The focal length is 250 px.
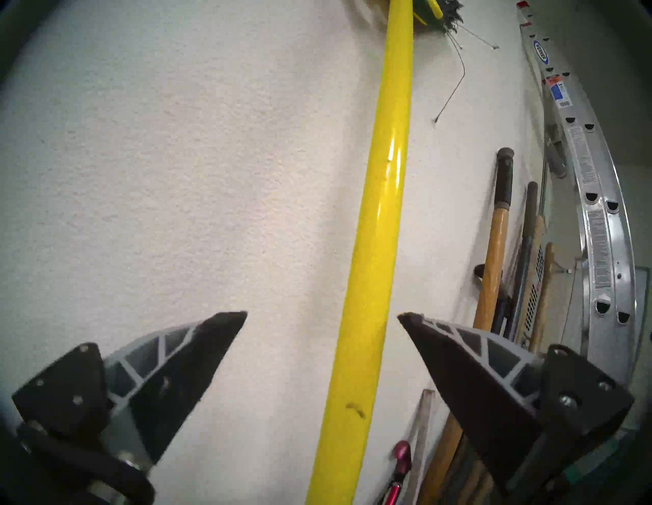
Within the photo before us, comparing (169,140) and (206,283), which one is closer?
(169,140)

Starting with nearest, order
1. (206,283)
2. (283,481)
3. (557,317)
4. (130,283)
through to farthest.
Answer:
(130,283)
(206,283)
(283,481)
(557,317)

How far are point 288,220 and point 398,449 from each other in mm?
473

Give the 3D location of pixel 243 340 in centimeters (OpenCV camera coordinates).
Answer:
(-7.4, 8.2, 22.1)

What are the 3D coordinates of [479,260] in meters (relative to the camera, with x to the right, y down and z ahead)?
(0.363, 0.022, 0.552)

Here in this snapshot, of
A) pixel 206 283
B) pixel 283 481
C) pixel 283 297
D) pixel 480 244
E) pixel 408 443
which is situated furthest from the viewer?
pixel 480 244

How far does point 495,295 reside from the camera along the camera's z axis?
468mm

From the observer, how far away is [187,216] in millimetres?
183

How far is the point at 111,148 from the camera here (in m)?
0.14

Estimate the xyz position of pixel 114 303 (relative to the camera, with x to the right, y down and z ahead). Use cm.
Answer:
(-15.0, 3.7, 15.6)

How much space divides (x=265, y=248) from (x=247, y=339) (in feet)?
0.28

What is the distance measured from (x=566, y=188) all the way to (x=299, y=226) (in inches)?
123.09

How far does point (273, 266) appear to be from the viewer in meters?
0.23

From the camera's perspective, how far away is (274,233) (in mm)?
230

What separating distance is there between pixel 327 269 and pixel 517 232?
771mm

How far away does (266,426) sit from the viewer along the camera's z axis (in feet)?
0.80

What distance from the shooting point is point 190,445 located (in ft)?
0.64

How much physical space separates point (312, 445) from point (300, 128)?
0.37 meters

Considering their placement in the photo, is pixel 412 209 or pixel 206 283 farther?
pixel 412 209

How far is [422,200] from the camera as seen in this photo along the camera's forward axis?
377 mm

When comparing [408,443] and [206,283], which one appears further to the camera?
[408,443]

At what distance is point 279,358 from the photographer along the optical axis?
246 mm

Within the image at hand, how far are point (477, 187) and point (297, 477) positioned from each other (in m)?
0.61
